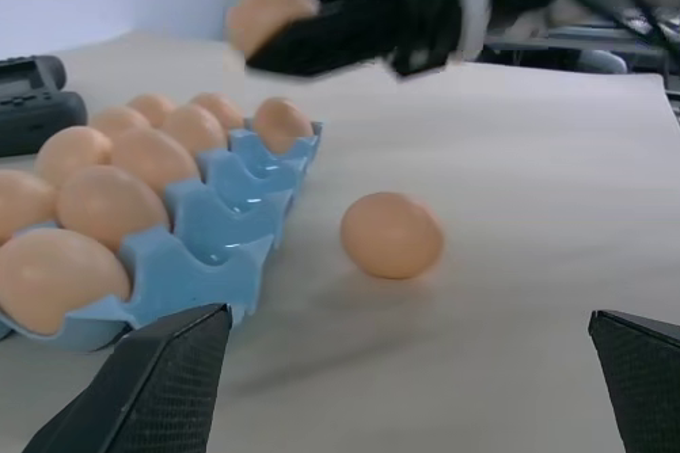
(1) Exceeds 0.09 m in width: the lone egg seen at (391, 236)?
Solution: no
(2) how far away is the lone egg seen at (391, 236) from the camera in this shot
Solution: Its depth is about 242 mm.
